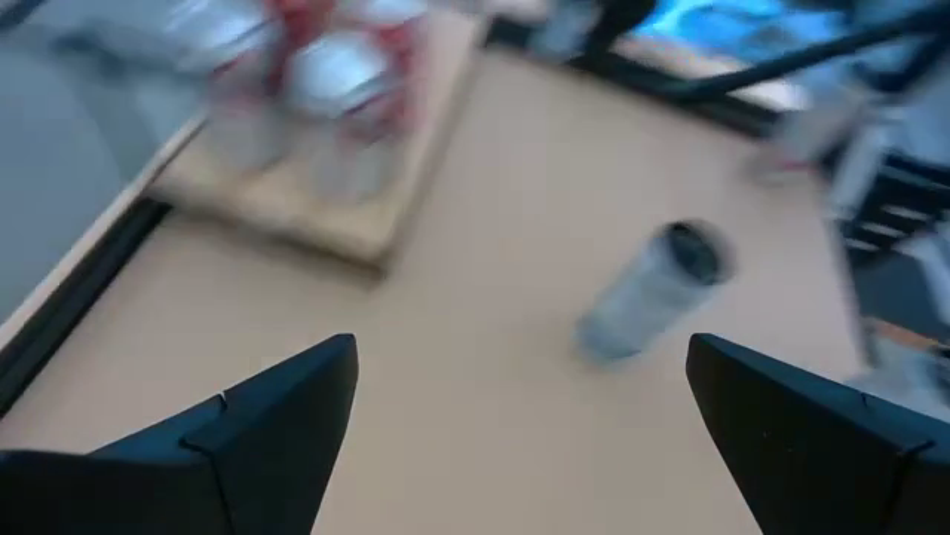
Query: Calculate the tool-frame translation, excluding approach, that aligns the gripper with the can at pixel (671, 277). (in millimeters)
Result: Move the gripper 117 millimeters right and 56 millimeters down.
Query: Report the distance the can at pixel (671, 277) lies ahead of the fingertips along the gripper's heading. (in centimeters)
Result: Something like 20.2 centimeters.
